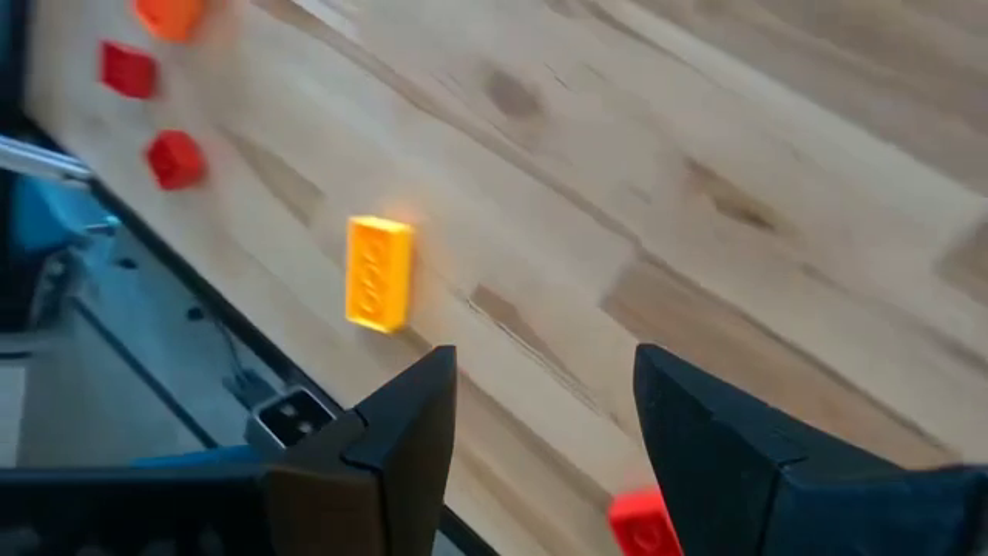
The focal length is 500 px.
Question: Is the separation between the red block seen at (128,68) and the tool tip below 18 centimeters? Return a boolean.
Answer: false

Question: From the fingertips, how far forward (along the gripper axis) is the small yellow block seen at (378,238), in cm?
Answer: ~18.9 centimeters

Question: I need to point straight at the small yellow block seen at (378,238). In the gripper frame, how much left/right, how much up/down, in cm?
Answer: left 8.5 centimeters, down 2.6 centimeters

